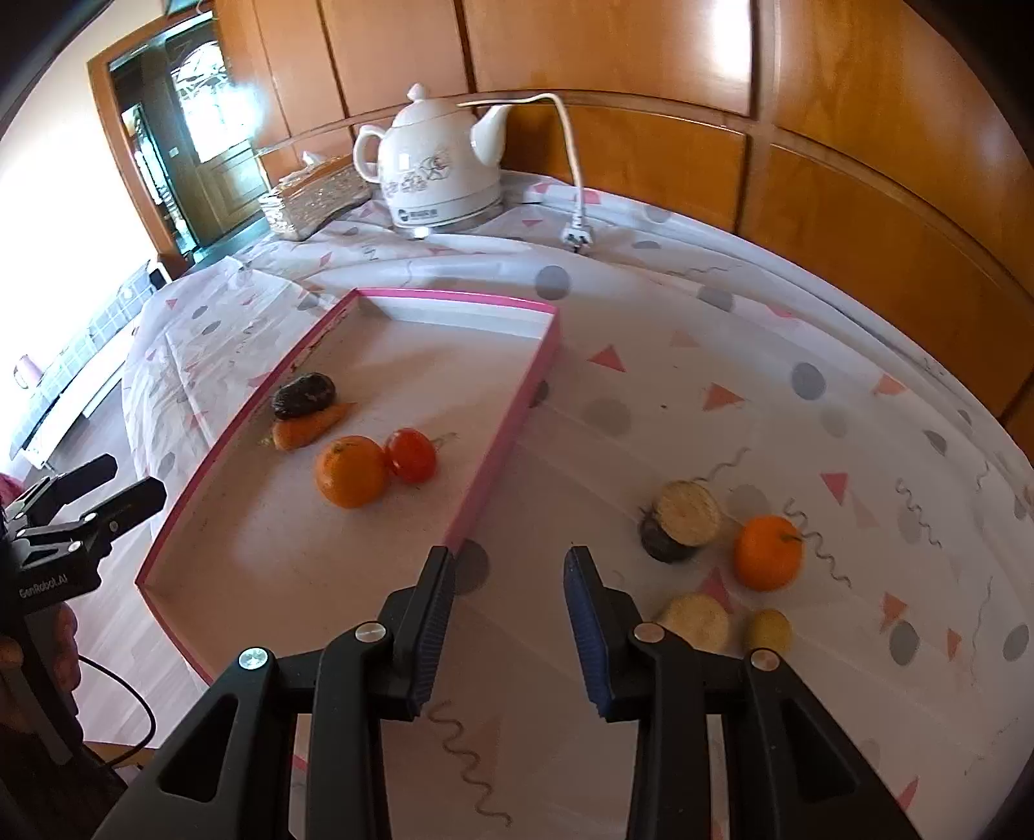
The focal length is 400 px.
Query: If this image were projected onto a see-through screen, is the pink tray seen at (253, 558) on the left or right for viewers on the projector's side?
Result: Left
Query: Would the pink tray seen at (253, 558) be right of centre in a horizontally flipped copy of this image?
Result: Yes
